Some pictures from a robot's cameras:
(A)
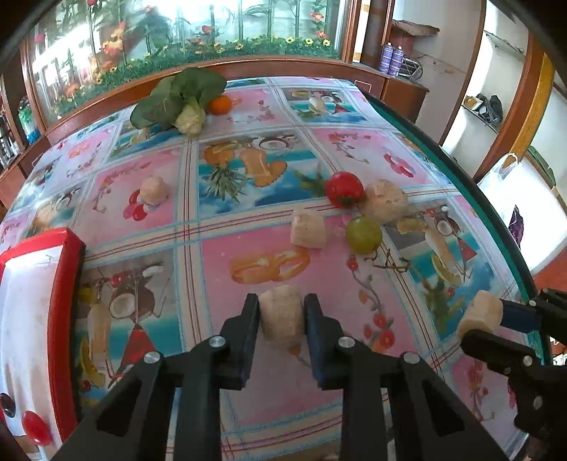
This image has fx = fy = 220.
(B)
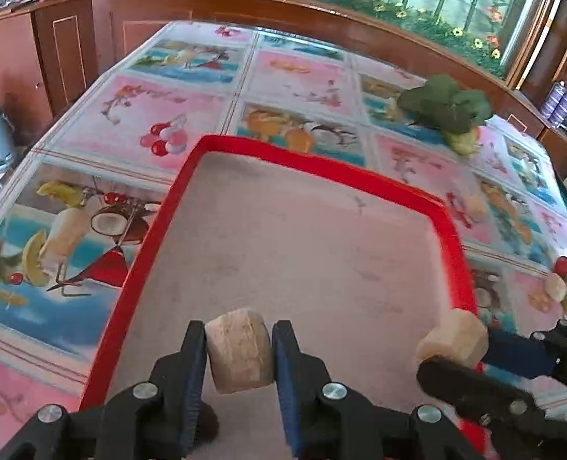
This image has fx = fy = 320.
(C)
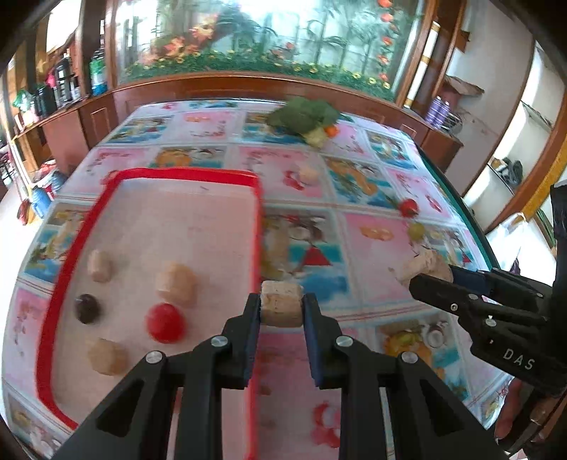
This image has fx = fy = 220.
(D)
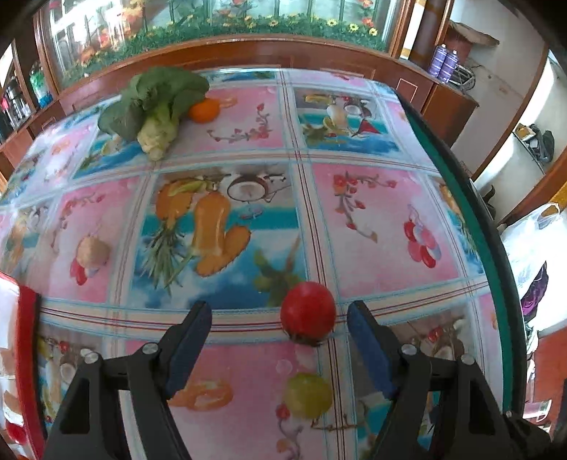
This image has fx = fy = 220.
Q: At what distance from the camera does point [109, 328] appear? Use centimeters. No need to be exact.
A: 11 cm.
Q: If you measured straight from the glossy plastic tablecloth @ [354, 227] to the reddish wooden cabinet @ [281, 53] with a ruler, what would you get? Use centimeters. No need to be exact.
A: 99 cm.
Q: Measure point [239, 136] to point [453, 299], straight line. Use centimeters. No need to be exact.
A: 25 cm.
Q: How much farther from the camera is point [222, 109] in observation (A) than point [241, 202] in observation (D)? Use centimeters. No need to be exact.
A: 10 cm.
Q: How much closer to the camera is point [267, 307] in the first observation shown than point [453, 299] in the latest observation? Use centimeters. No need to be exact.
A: 3 cm.
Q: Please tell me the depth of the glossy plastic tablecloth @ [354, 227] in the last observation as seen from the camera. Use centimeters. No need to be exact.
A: 17 cm.
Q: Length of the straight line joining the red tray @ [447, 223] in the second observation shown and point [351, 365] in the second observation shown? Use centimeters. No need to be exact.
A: 13 cm.
